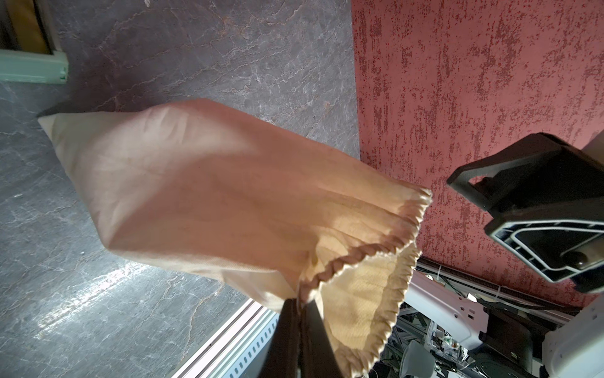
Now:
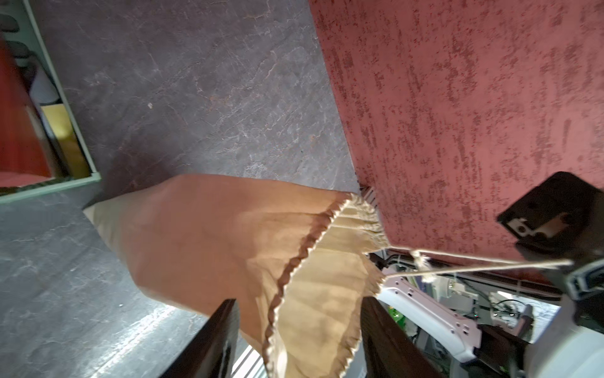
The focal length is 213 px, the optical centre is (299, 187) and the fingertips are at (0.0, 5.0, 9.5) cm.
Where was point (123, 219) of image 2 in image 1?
[94, 145]
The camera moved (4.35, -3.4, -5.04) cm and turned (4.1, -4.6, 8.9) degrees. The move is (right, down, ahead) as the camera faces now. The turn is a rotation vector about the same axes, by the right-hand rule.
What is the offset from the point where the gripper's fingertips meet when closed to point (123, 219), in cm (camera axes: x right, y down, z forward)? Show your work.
Same point in image 1: (94, 145)
Lens distortion: small, but non-square pixels can throw off triangulation
Estimated depth ~ 23.3 cm
Right of the camera ~ -19.4 cm
Down from the camera ~ 3.2 cm
Offset = (right, down, depth) - fingertips = (-19.4, 3.2, 23.3) - (0.0, 5.0, 9.5) = (-19.4, -1.8, 13.8) cm
Between the fingers? no
